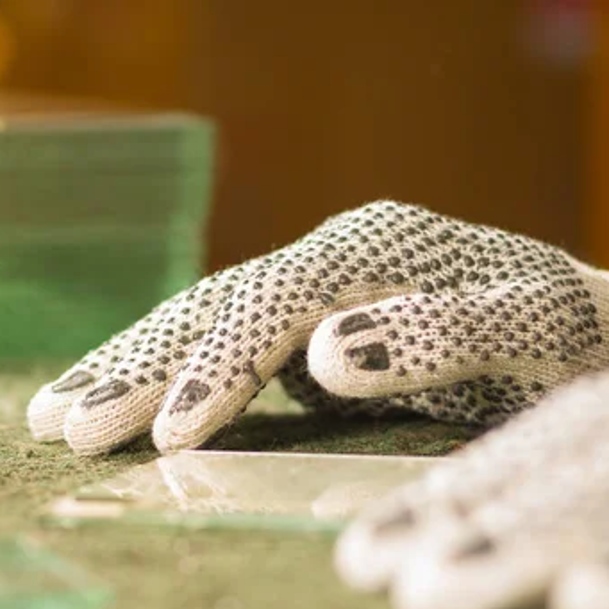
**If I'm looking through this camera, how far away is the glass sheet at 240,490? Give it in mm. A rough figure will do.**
about 637 millimeters

